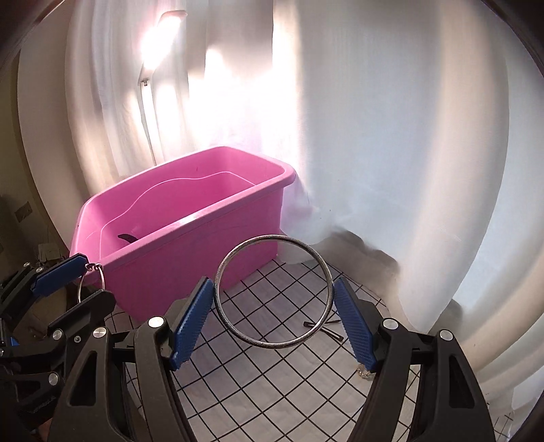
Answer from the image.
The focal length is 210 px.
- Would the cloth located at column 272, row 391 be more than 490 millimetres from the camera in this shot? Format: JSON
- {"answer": false}
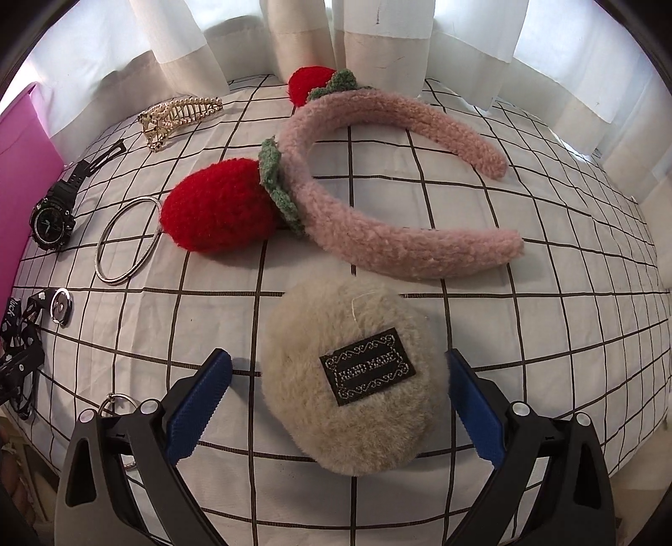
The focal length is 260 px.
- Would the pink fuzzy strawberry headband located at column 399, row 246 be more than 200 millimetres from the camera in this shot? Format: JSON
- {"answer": false}
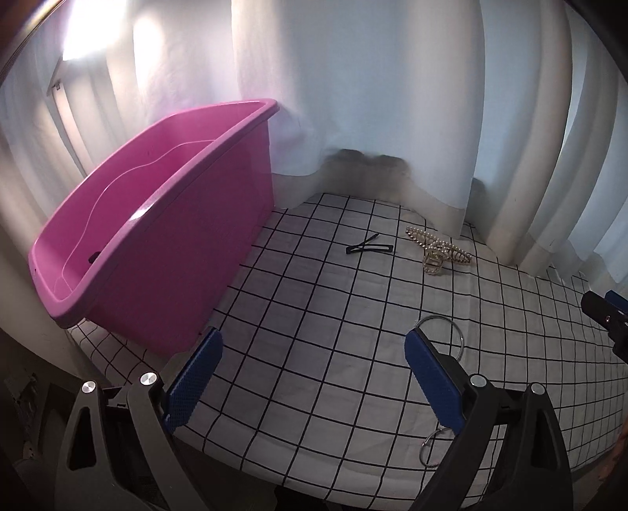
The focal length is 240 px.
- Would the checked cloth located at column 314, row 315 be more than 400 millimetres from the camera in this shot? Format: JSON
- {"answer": false}
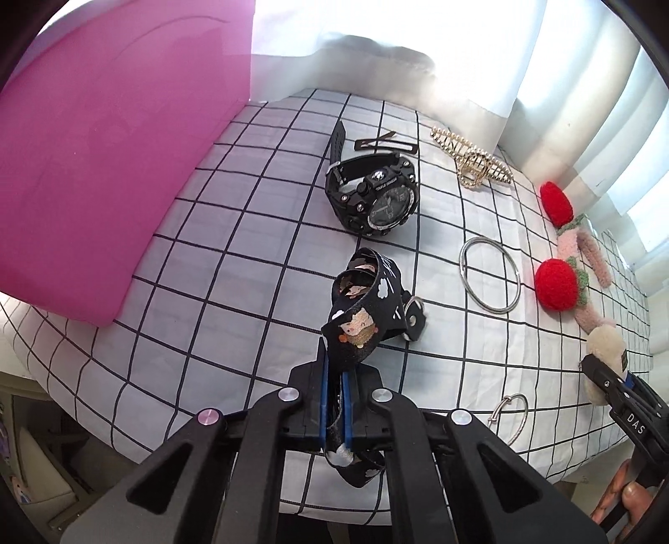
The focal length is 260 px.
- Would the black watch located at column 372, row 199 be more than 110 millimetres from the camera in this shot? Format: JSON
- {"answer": true}
